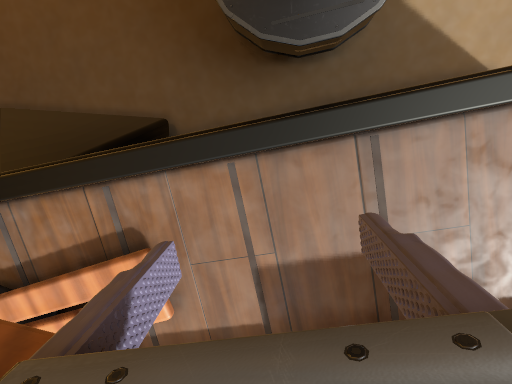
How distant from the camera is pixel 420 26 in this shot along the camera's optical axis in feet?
3.389

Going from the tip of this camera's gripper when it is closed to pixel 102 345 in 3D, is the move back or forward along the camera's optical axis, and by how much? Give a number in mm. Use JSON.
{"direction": "back", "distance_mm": 75}

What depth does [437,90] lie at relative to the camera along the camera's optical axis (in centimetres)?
34.6

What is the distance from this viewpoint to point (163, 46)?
3.728 feet

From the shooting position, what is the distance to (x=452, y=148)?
0.385 meters

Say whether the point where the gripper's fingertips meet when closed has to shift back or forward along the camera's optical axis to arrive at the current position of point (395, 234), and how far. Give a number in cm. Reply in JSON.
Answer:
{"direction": "back", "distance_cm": 4.6}

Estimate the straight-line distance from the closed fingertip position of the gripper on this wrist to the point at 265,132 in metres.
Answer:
0.221

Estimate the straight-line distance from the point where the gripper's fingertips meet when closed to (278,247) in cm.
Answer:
26.6

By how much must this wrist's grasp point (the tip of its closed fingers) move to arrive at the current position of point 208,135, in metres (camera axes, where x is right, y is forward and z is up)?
(-0.066, 0.203, 0.103)

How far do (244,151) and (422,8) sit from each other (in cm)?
101.4

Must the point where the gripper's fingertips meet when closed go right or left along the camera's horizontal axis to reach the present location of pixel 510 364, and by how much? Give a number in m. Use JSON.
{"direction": "right", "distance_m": 0.037}

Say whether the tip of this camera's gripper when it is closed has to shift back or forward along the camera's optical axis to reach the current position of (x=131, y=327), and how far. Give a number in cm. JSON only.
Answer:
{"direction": "back", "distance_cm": 5.6}

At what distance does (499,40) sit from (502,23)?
51 mm

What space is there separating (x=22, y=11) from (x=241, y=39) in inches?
32.95

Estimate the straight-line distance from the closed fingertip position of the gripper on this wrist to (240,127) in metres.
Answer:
0.229

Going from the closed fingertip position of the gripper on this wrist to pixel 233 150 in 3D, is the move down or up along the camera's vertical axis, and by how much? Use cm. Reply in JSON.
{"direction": "up", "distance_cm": 8.4}

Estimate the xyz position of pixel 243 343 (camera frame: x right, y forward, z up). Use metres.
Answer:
(-0.003, 0.069, -0.034)

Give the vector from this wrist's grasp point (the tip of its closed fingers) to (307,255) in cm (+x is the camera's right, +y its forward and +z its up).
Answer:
(6.7, 25.9, -5.8)

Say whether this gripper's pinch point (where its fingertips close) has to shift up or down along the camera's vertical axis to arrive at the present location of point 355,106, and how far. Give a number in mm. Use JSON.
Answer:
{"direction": "up", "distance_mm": 132}

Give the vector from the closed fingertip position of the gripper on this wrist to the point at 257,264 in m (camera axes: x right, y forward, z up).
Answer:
(-0.004, 0.271, -0.074)
